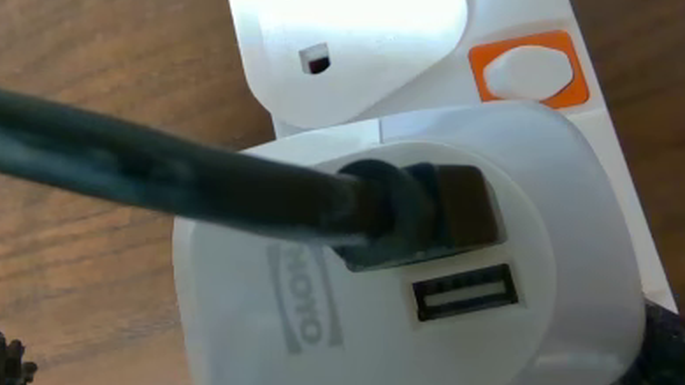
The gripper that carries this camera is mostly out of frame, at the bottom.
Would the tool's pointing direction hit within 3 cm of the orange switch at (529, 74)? no
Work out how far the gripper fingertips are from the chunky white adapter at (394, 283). Around 29 mm, I'd say.
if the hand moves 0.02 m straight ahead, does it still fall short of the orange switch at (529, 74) yes
